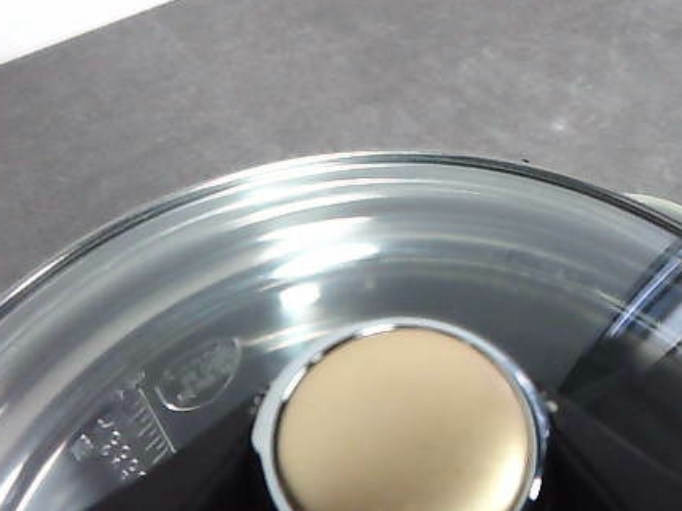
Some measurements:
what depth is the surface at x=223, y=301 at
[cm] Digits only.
17
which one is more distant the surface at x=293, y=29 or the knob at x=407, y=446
surface at x=293, y=29
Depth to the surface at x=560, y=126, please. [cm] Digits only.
44
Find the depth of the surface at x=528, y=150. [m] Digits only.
0.43
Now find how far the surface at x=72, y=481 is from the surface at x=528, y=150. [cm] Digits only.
34
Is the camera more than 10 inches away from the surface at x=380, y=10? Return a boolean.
true
